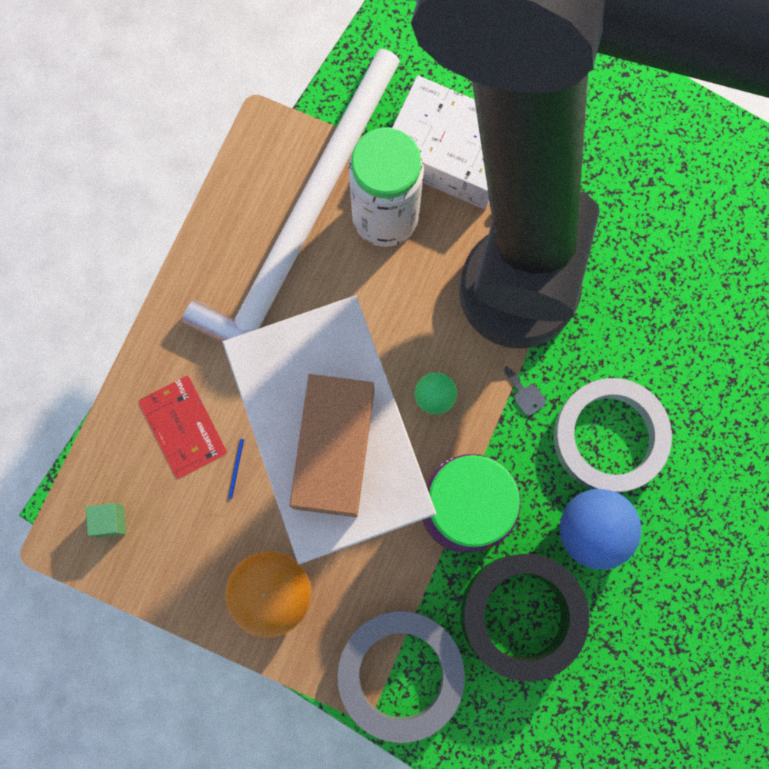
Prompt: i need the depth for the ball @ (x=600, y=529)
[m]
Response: 0.936 meters

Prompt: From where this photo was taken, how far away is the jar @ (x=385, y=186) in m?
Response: 0.910 meters

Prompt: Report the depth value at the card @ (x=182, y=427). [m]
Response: 1.022 meters

